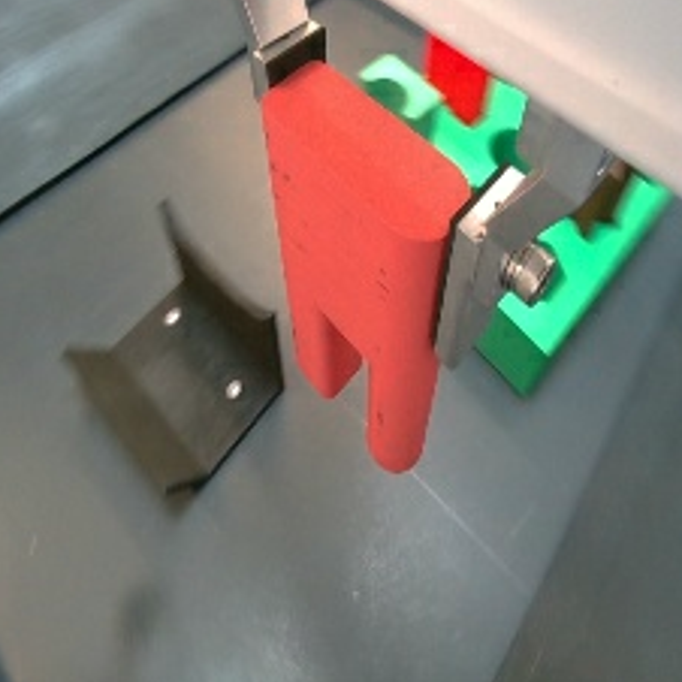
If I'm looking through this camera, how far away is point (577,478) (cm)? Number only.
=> 34.5
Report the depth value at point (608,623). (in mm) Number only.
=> 263
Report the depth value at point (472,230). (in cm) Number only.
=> 10.7
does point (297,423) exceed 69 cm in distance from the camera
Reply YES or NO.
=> NO
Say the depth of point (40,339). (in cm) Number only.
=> 39.0
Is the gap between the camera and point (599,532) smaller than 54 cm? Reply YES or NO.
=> YES
